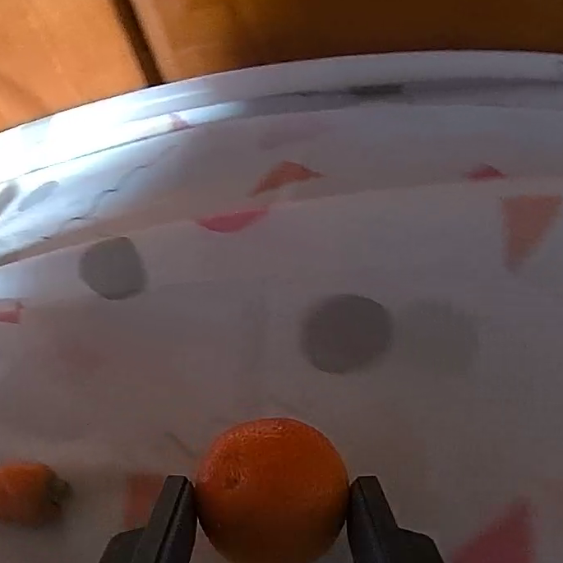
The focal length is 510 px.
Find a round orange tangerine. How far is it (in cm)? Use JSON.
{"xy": [271, 492], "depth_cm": 10.8}
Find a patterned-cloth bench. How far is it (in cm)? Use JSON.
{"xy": [528, 357], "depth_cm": 14.6}
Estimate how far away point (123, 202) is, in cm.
24.6
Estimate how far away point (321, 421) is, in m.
0.150
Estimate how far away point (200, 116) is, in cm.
28.1
